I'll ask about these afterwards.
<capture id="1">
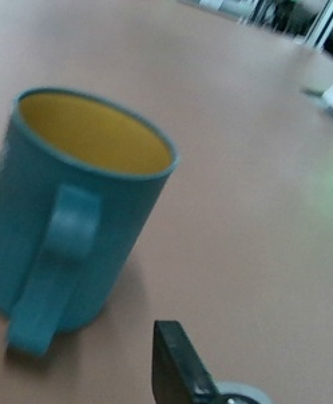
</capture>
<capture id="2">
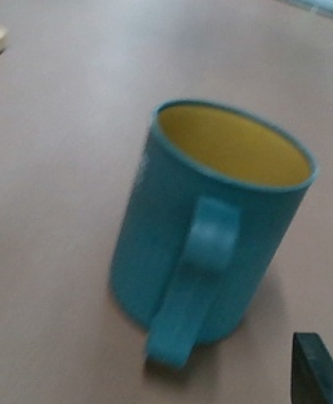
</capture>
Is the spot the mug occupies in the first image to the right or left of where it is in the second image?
left
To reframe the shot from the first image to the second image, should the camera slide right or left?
left
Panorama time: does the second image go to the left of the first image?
yes
